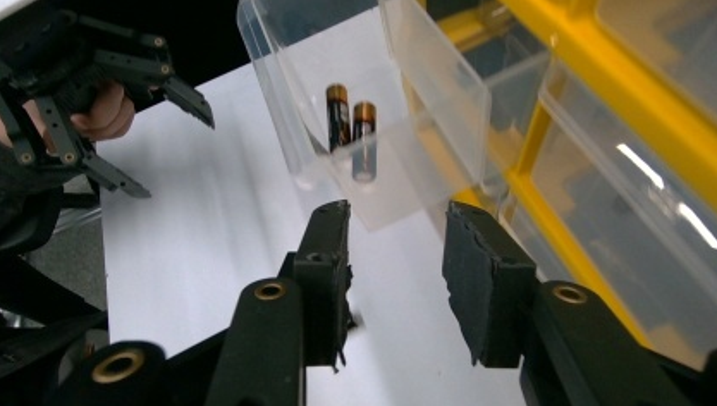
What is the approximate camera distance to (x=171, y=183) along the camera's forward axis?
0.407 meters

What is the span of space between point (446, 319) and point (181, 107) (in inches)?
10.10

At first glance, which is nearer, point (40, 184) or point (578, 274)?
point (578, 274)

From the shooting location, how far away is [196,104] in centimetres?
26.3

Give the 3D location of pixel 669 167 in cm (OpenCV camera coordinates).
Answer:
(8.6, -1.0, 10.2)

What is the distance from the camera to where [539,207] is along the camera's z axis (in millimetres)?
191

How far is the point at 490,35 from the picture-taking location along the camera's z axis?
0.830 feet

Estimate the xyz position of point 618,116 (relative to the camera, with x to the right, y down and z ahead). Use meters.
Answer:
(0.079, -0.026, 0.112)

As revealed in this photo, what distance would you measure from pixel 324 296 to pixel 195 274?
0.319 metres

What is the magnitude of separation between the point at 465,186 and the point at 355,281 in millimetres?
151

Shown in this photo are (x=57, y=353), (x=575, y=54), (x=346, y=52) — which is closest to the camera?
(x=575, y=54)

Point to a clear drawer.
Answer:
(358, 109)

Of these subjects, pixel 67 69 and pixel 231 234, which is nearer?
pixel 67 69

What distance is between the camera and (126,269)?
0.370 metres

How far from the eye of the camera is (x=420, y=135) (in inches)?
5.91

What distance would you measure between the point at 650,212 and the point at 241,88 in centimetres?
43.2

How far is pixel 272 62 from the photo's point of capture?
0.577ft

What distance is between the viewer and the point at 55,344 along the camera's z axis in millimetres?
441
